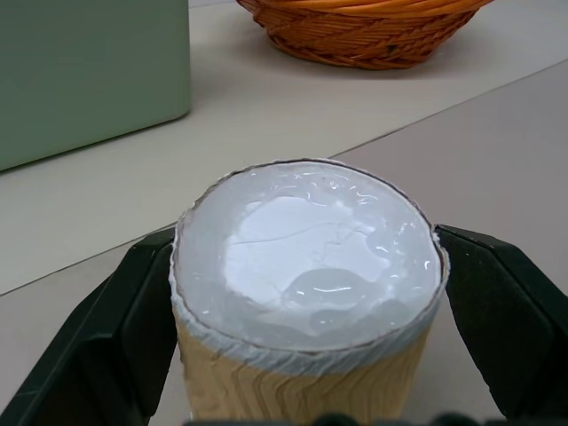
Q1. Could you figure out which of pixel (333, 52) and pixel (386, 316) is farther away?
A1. pixel (333, 52)

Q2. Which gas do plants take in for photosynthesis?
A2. Carbon dioxide

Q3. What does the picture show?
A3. A cup with a wood-grain pattern sits between two black gripper jaws, with a grey-green object and an orange woven basket behind it.

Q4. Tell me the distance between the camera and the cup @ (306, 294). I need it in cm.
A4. 6.5

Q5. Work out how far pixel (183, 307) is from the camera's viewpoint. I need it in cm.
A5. 6.1

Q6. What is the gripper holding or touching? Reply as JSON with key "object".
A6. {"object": "cup"}

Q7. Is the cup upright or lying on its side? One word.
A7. Upright

